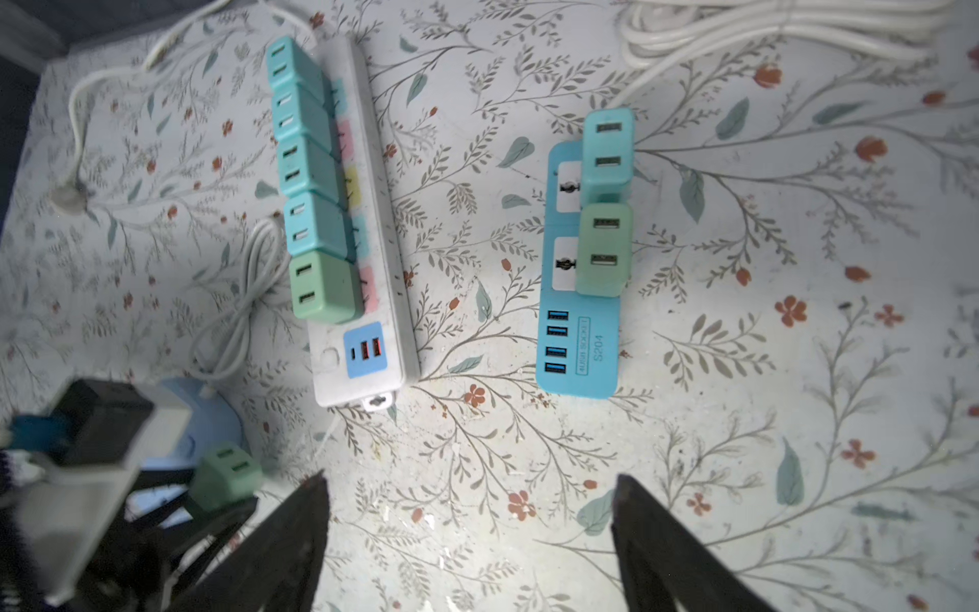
<question>If you reflected this image in a mirror held along its bottom edge, would the reflection show the white power strip seen at 330,381 to the right or left of the blue strip seen at 581,350?
[A] left
[B] right</question>
<answer>[A] left</answer>
<question>If the white power strip seen at 330,381 were turned to face toward the blue strip seen at 581,350, which way would it face in the image, right or left?
[A] right
[B] left</question>
<answer>[A] right</answer>
